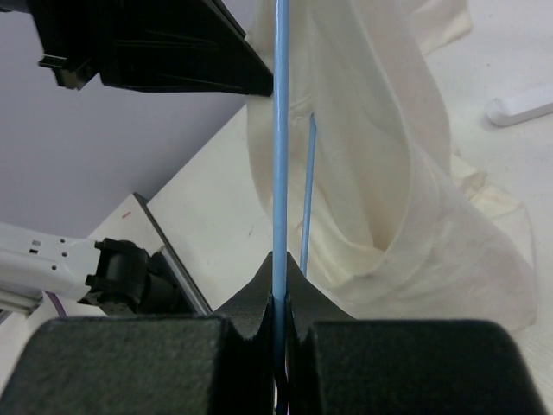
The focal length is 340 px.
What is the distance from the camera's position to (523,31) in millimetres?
489

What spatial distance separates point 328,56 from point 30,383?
0.15m

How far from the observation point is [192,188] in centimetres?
65.6

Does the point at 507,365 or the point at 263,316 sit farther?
the point at 263,316

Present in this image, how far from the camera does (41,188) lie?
0.61 m

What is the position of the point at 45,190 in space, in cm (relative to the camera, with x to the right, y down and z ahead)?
(-43.6, -4.1, 61.6)

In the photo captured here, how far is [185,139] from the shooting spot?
2.387ft

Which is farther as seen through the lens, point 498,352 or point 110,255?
point 110,255

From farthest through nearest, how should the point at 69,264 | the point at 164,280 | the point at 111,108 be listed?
the point at 111,108 → the point at 164,280 → the point at 69,264

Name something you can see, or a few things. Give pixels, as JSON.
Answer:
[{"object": "hanger", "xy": [279, 130]}]

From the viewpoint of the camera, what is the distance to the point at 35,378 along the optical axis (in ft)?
0.10

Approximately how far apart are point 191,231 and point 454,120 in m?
0.45

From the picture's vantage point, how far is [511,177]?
39.4cm

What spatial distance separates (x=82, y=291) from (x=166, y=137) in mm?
393

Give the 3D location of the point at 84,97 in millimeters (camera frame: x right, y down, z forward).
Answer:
(-342, -198, 578)

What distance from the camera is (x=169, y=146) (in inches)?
28.13

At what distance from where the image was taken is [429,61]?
0.54m

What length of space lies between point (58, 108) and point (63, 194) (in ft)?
0.54
